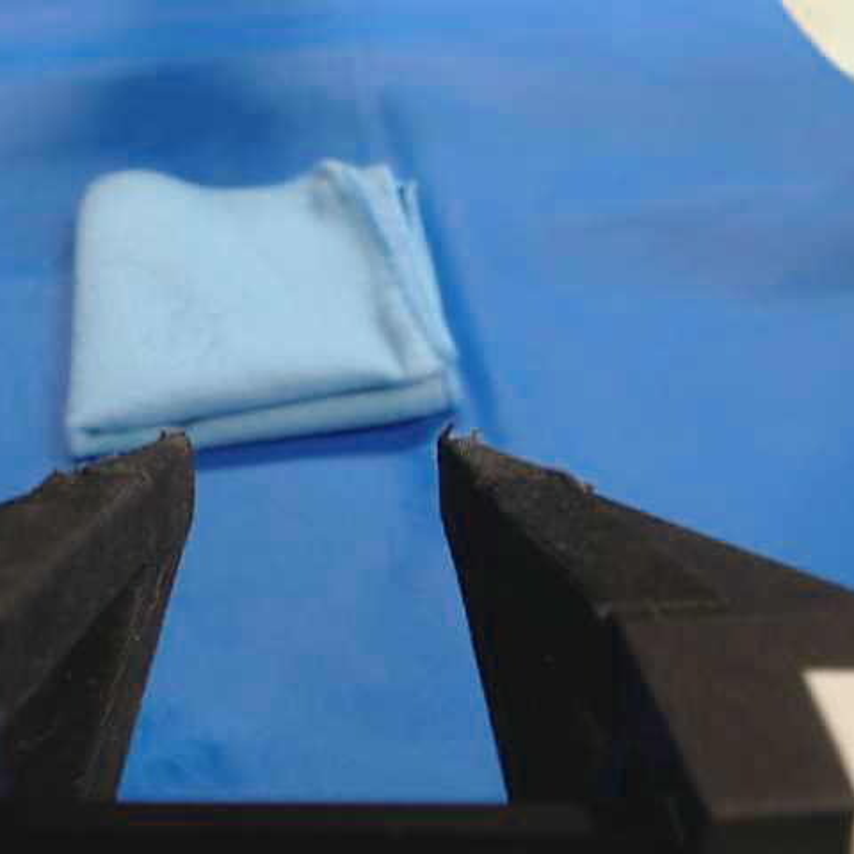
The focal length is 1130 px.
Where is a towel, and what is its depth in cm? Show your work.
Location: (246, 312)
Edges: (73, 316), (439, 287)
Size in the image = √((439 - 73)² + (316 - 287)²) = 367 px
Physical size ≈ 14.8 cm
Distance from the camera = focal length · physical size / size in the image = 1130 · 14.8 / 367 = 45.6 cm
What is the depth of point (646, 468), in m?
0.402
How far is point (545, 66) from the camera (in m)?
0.595
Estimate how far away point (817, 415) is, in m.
0.417
